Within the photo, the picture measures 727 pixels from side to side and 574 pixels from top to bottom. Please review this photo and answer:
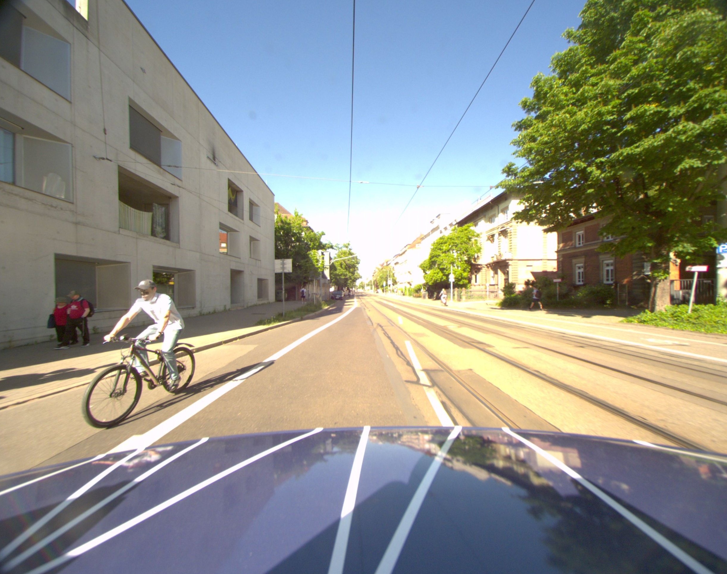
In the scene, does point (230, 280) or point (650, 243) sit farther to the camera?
point (230, 280)

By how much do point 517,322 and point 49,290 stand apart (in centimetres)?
1744

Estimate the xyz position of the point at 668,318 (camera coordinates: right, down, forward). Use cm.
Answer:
(1214, 126, 1056)

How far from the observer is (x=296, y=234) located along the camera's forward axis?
34.3 meters

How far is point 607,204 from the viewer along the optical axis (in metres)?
12.2

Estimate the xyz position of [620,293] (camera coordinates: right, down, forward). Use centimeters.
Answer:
(1735, 42, 1800)

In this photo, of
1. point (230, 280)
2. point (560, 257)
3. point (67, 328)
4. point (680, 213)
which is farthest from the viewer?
point (560, 257)

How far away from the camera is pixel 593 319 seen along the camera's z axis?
14115 millimetres

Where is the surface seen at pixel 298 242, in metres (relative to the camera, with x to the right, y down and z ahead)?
(-8.56, -5.87, 35.95)

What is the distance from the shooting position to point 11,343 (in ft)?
24.0

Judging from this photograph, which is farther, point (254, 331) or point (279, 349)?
point (254, 331)

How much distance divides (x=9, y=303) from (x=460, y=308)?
2349cm

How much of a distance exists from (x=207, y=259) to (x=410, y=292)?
161 feet

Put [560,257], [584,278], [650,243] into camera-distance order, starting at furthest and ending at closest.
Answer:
[560,257] > [584,278] > [650,243]

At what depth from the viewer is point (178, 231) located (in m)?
14.2

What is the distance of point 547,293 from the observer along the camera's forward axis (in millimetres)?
20123

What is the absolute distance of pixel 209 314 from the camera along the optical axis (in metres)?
16.8

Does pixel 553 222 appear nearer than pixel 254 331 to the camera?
No

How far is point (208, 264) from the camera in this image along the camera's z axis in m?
16.9

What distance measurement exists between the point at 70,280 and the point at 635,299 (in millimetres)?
29917

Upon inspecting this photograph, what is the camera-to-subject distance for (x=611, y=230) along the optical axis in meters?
11.5

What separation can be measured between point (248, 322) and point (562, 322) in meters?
15.9

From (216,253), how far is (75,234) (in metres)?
8.76
